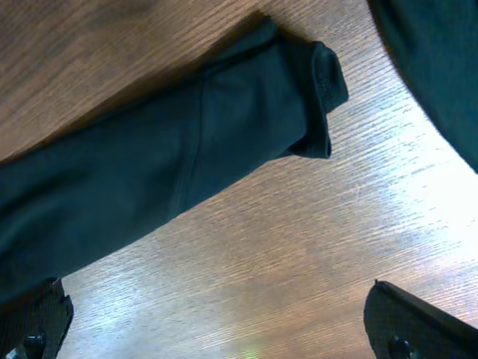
How should I move, left or right, to get my gripper in line with the dark cloth at (6, 227)?
left
What's the range from the camera to the dark cloth at (6, 227), in centimeters? Leave out the unit.
24.3
